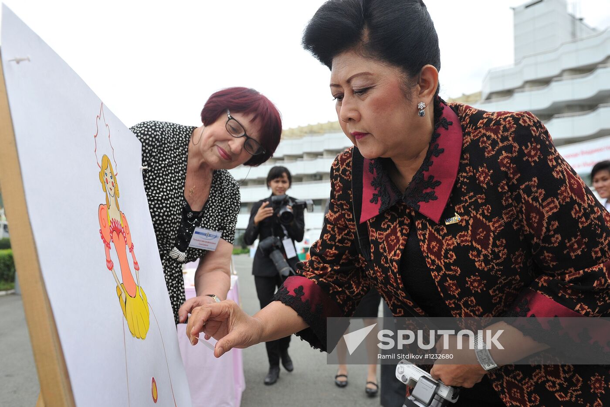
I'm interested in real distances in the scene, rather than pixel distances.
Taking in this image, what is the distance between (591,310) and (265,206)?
9.56 feet

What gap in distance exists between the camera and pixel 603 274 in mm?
824

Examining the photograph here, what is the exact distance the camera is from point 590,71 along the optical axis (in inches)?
860

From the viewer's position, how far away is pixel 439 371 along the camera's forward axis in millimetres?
973

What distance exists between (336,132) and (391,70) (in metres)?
33.1

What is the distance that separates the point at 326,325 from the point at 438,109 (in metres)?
0.64

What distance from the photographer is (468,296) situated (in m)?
0.95

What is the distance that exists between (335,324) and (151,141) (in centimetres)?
84

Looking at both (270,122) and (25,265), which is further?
(270,122)

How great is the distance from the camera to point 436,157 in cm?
100

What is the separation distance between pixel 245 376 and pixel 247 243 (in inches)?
44.1

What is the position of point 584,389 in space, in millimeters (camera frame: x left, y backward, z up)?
(-583, -887, -389)

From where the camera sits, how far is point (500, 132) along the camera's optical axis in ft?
2.99

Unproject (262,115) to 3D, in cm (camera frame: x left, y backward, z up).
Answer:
(17, -168, 35)

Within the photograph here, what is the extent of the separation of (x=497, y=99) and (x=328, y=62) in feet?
85.2

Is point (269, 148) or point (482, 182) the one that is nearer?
point (482, 182)

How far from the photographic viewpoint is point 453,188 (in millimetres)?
979

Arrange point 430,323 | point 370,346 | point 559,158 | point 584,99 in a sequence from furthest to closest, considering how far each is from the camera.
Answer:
point 584,99
point 370,346
point 430,323
point 559,158

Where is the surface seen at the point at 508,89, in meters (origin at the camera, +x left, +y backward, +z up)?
(-11.56, -24.14, 6.49)

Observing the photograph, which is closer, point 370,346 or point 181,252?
point 181,252

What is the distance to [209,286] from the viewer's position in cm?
155

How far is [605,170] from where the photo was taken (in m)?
3.98

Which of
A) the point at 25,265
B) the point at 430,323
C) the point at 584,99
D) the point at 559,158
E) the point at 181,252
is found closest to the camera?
the point at 25,265
